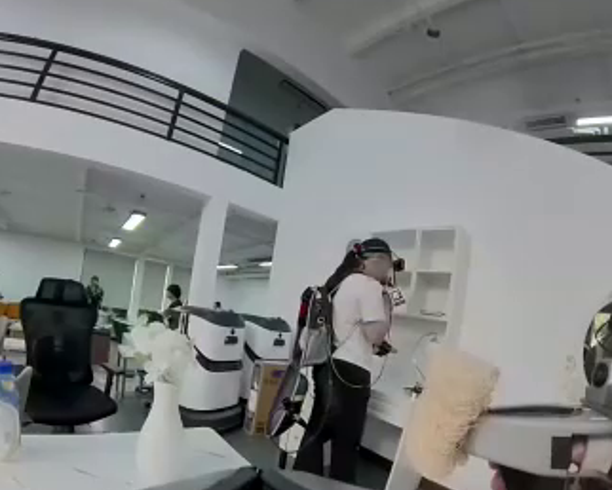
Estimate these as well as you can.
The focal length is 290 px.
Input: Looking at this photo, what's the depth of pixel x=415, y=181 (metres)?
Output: About 2.60 m
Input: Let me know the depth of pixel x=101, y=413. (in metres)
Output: About 1.11 m
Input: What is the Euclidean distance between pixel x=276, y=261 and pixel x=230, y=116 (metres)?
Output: About 2.05 m
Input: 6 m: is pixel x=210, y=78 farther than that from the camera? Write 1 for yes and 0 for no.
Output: 0
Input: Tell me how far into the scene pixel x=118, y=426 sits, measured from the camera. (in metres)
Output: About 1.71 m
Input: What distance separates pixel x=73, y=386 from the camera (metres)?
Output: About 1.32 m
